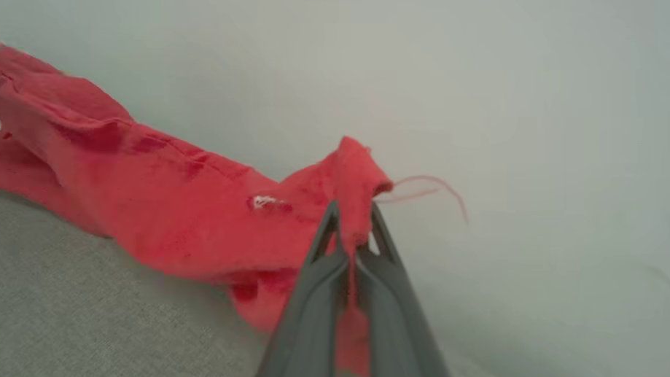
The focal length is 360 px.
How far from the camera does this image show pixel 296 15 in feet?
1.119

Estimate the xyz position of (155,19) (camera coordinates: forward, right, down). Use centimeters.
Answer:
(43.3, -21.8, -20.6)

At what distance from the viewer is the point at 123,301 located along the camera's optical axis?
0.728 feet

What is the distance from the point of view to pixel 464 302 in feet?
1.301

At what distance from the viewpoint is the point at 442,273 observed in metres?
0.394

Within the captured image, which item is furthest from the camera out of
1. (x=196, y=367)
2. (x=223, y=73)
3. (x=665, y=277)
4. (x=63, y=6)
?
(x=63, y=6)

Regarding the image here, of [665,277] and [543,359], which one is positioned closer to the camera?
[665,277]

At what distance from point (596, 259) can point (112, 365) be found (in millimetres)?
372

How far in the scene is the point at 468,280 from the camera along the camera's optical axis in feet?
1.251

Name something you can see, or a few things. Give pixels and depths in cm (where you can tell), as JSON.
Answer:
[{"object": "loose thread", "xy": [451, 189]}, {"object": "pale wall", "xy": [541, 76], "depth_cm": 26.4}]

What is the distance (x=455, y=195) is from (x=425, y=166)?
4.0 centimetres

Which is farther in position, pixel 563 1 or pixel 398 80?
pixel 398 80

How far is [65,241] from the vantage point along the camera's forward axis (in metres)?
0.244

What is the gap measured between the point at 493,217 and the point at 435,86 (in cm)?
13.6

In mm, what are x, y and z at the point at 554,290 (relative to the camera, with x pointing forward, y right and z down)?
(336, 215, 100)

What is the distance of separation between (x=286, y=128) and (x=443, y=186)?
0.612 ft

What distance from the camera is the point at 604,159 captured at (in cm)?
26.7

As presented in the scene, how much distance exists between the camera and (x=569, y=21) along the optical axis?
0.789ft
